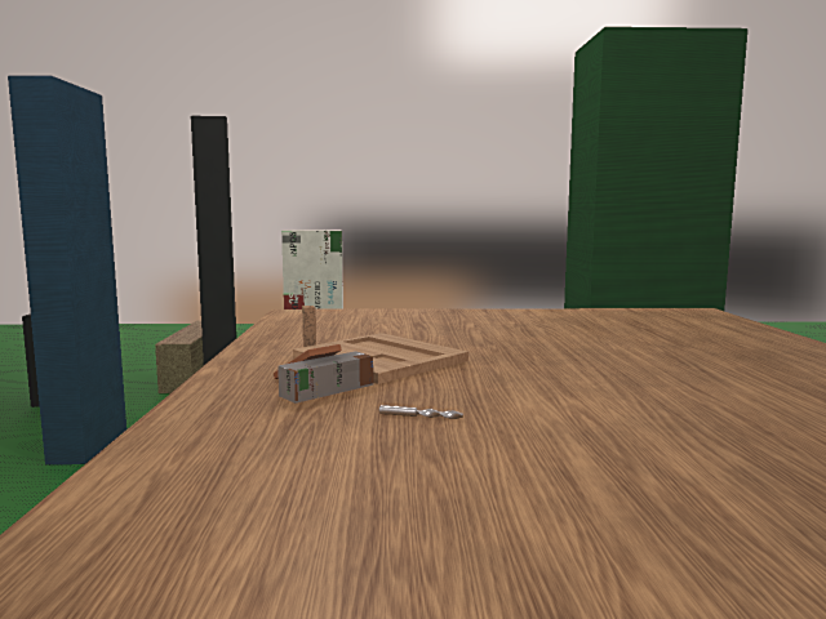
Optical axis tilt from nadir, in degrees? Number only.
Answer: 81
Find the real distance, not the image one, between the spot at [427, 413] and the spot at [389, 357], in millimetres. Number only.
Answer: 199
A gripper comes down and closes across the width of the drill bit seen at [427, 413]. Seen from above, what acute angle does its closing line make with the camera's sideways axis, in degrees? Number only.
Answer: 78
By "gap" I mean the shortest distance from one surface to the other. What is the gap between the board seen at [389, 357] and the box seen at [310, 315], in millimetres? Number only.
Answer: 15
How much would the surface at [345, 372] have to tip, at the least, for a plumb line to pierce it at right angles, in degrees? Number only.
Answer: 90
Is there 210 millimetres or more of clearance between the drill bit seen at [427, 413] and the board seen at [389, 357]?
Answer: No
